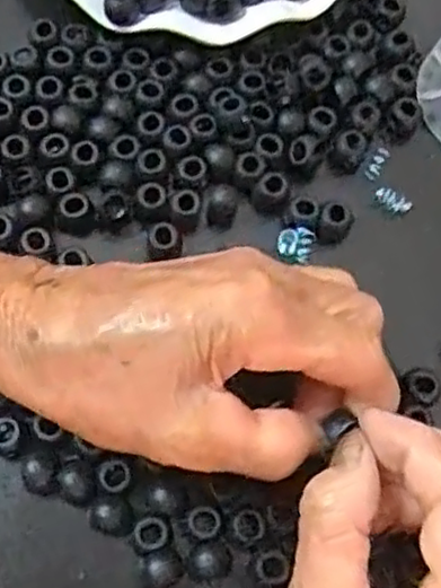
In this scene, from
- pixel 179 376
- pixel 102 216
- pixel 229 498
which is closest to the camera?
pixel 179 376

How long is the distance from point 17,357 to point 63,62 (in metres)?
0.16

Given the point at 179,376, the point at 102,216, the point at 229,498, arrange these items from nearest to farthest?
1. the point at 179,376
2. the point at 229,498
3. the point at 102,216

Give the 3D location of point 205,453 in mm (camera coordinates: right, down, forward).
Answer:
(-5, 47, 226)

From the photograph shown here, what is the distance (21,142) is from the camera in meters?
0.32

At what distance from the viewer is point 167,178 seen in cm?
31.9

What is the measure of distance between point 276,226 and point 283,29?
92 mm

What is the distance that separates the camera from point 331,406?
10.27 inches

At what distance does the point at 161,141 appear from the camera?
1.060ft

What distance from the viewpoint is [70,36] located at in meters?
0.33

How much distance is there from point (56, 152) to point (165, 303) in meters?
0.13

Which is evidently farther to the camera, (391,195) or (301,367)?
(391,195)

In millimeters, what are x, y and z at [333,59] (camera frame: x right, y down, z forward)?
(50, -105, 344)

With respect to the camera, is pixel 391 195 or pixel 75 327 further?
pixel 391 195

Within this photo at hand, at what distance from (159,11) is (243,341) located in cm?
17.8

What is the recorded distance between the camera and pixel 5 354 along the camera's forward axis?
0.755 ft

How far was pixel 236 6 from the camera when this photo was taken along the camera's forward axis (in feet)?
1.10

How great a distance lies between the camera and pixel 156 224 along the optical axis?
313mm

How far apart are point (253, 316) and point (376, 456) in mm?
58

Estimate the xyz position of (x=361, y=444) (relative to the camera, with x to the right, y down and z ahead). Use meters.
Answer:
(0.042, 0.045, 0.232)

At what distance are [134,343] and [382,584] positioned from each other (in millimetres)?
108

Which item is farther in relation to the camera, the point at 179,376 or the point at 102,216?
the point at 102,216

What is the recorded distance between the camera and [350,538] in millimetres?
220
